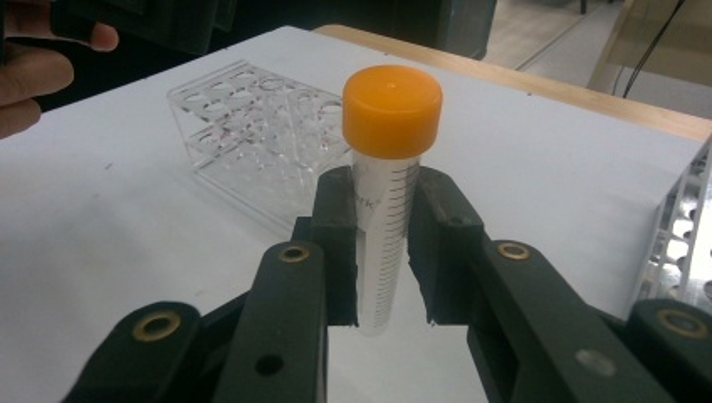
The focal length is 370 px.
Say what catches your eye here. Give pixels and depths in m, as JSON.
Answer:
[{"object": "tube", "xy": [382, 209], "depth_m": 0.084}]

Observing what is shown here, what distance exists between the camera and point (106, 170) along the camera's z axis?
32.7 centimetres

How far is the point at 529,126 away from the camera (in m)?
0.366

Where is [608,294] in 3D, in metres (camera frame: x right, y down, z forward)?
(0.157, 0.058, 0.225)

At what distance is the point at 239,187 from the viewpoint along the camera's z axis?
0.997ft

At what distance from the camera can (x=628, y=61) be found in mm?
1265

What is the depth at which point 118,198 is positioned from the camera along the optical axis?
0.979ft

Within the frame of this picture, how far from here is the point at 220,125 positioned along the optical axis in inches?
9.85

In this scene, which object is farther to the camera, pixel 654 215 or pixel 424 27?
pixel 424 27

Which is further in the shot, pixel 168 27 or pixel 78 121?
pixel 78 121

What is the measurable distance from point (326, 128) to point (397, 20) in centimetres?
134.6

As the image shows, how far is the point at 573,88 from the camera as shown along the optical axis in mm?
471

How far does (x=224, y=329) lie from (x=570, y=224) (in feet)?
0.896

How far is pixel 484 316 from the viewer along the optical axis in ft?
0.237

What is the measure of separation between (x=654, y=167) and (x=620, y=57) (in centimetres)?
127.6

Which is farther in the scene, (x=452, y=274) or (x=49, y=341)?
(x=49, y=341)

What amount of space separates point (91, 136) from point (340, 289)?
0.399m

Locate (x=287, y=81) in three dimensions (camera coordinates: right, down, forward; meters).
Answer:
(-0.054, -0.096, 0.291)
